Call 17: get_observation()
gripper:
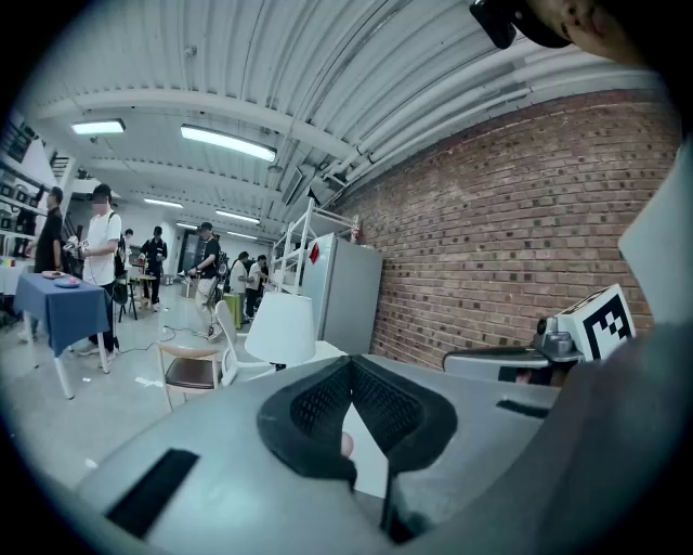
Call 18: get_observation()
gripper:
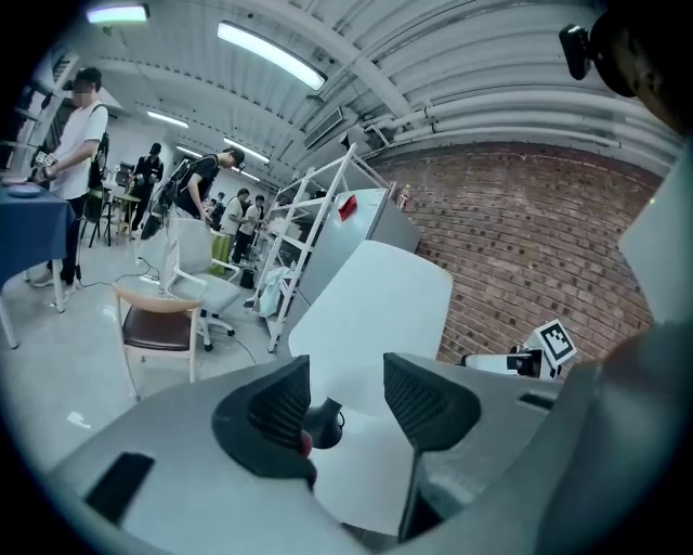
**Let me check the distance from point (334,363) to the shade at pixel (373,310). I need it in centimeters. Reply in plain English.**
Point (334,363) and the shade at pixel (373,310) are 7 centimeters apart.

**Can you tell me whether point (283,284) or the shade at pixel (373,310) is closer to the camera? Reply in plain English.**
The nearer to the camera, of point (283,284) and the shade at pixel (373,310), is the shade at pixel (373,310).

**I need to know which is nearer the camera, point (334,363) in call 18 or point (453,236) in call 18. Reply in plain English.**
For point (334,363) in call 18 versus point (453,236) in call 18, closer to the camera is point (334,363) in call 18.

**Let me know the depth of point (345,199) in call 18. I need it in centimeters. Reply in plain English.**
Looking through the camera, point (345,199) in call 18 is about 113 centimeters away.

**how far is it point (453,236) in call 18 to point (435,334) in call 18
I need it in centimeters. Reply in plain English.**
The distance separating point (453,236) in call 18 and point (435,334) in call 18 is roughly 121 centimeters.

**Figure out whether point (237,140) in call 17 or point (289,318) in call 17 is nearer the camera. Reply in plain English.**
Of the two, point (289,318) in call 17 and point (237,140) in call 17, the one nearest the camera is point (289,318) in call 17.

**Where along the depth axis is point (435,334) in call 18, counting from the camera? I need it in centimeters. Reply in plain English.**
The camera's distance to point (435,334) in call 18 comes out to 19 centimeters.

